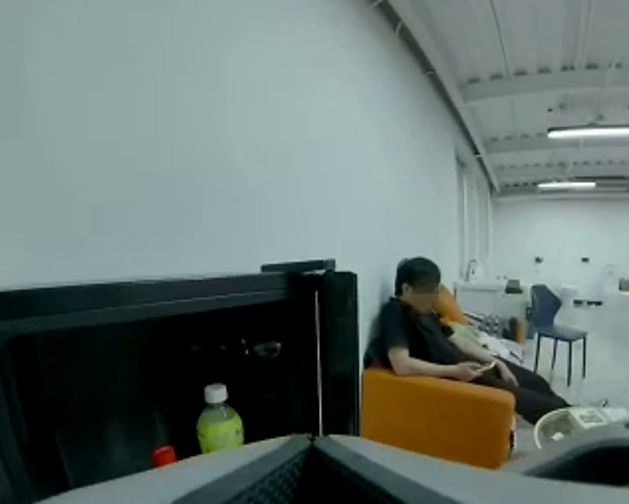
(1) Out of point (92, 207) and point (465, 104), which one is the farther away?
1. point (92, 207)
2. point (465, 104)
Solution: 2
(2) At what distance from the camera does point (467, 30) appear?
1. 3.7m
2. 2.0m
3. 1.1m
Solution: 2
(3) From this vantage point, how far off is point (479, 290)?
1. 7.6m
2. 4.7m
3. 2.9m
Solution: 3
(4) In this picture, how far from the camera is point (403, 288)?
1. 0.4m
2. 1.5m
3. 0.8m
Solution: 2
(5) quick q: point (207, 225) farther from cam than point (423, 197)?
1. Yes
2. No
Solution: 2
